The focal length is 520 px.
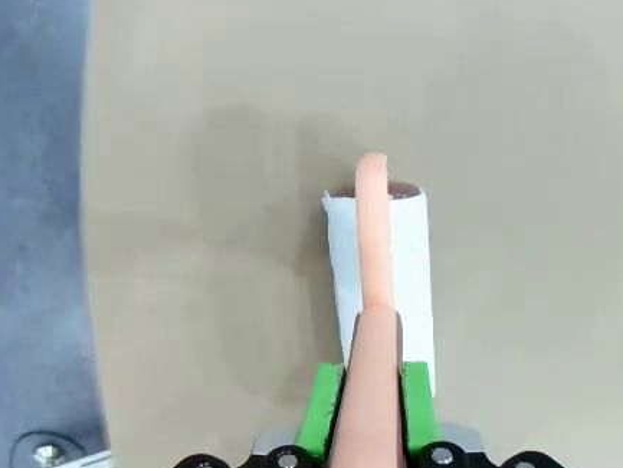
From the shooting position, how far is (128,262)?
210 mm

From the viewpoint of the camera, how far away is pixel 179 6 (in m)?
0.208

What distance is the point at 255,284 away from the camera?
0.236 metres

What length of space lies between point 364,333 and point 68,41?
0.874 metres

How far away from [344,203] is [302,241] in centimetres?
4.3

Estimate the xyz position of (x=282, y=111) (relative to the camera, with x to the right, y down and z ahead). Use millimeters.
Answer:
(-14, -56, 235)

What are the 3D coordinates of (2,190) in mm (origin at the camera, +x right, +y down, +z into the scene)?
(-528, -77, 783)

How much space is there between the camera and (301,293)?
24.7 centimetres

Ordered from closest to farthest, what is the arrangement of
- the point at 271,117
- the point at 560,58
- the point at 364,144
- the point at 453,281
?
the point at 271,117
the point at 364,144
the point at 453,281
the point at 560,58

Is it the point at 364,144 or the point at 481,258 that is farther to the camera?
the point at 481,258

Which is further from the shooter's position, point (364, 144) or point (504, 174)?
point (504, 174)

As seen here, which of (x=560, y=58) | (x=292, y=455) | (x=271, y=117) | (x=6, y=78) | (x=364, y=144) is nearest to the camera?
(x=292, y=455)

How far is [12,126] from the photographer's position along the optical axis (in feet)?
2.566

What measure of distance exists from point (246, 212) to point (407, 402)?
0.130 meters

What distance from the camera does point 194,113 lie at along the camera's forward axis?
0.217 meters

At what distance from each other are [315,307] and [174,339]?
0.070m

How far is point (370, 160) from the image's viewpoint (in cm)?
18.5

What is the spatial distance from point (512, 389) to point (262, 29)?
27.1cm

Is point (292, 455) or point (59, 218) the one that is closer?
point (292, 455)

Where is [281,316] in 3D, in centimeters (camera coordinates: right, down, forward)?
(-1.4, 3.8, 24.3)

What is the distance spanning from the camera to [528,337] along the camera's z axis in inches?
12.79

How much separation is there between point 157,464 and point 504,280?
0.742 ft

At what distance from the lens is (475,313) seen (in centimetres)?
30.0
